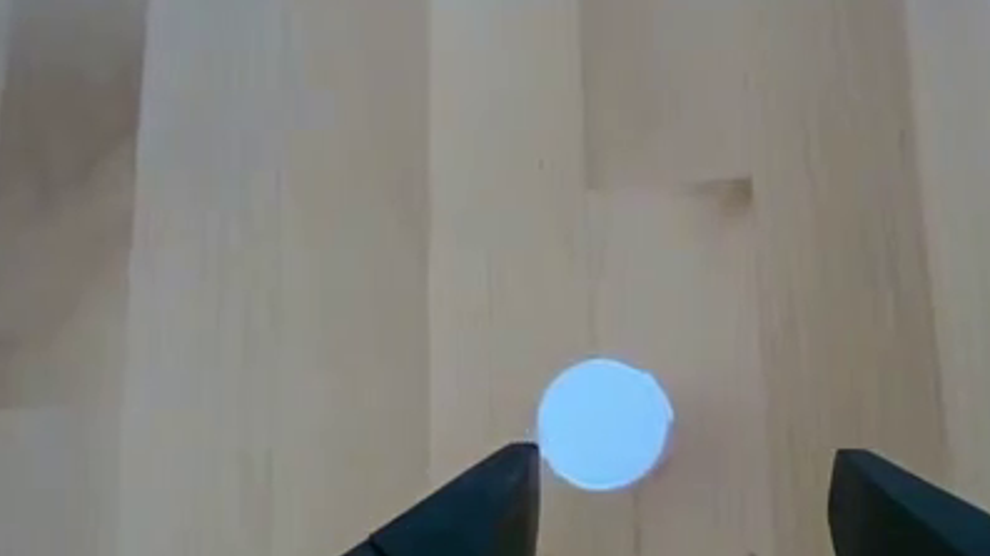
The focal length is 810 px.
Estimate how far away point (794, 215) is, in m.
0.228
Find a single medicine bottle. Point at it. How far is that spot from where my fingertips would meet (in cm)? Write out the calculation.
Where the fingertips would meet: pixel (690, 487), depth ~ 11.0 cm
Single medicine bottle: pixel (607, 425), depth ~ 16.2 cm
Ahead = object depth - fingertip depth = 16.2 - 11.0 = 5.2 cm
Right of the fingertips ~ -1.2 cm
Down from the fingertips ~ -0.3 cm
Total distance = sqrt(ahead**2 + right**2 + down**2) = sqrt(5.2**2 + (-1.2)**2 + (-0.3)**2) = 5.3 cm
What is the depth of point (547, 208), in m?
0.235
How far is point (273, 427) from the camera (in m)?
0.231
